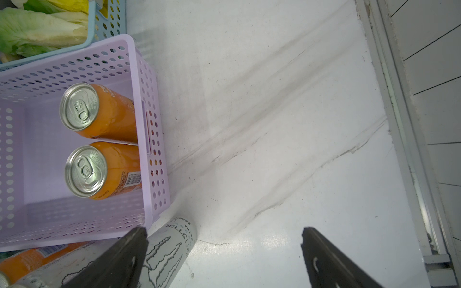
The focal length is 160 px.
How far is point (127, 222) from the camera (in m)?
0.238
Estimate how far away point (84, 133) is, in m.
0.192
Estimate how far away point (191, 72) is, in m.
0.296
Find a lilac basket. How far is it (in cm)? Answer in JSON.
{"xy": [45, 217], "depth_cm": 31.1}
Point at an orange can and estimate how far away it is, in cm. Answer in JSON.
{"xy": [96, 112], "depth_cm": 18.7}
